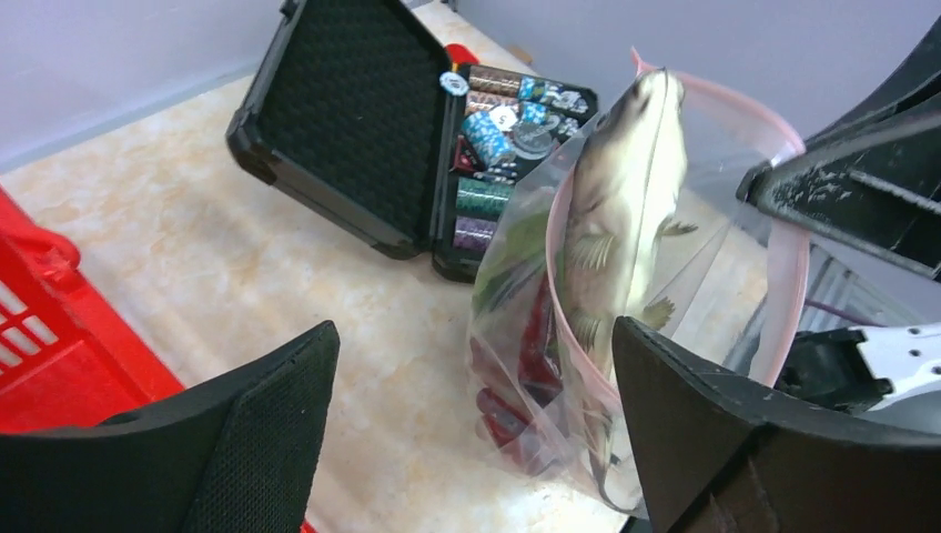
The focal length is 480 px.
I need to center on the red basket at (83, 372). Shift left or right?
Left for the red basket at (83, 372).
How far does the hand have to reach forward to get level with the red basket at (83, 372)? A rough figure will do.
Something like 11 centimetres.
